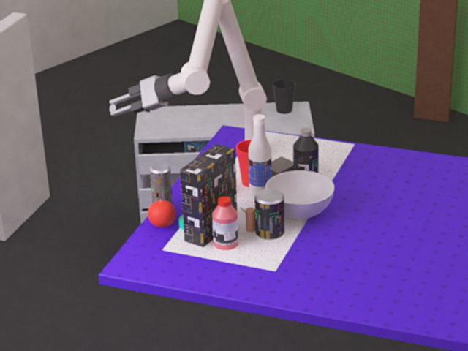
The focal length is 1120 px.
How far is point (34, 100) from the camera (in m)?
4.543
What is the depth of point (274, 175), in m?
3.046
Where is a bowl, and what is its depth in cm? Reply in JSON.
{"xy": [303, 192], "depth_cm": 295.3}
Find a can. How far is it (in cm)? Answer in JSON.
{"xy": [269, 214], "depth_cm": 274.8}
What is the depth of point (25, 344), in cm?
388.3
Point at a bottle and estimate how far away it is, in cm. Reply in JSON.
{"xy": [306, 152], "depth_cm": 297.3}
